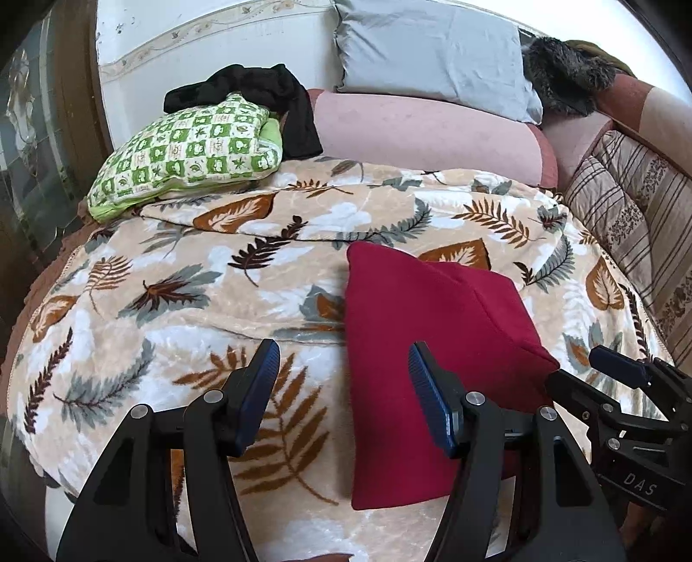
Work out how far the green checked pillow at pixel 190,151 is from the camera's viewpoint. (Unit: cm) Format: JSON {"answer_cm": 42.9}
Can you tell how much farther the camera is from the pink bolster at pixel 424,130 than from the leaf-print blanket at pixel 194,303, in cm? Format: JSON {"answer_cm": 23.3}
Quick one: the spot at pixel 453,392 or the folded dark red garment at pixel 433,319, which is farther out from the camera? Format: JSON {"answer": "folded dark red garment at pixel 433,319"}
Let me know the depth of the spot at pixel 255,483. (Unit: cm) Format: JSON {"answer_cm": 16.8}
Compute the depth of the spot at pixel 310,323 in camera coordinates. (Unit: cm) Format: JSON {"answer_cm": 29.3}
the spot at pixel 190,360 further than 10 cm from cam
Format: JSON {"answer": true}
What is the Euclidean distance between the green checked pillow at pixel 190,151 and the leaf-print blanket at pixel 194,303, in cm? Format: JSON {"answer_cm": 33.8}
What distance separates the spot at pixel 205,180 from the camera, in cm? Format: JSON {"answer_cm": 47.1}
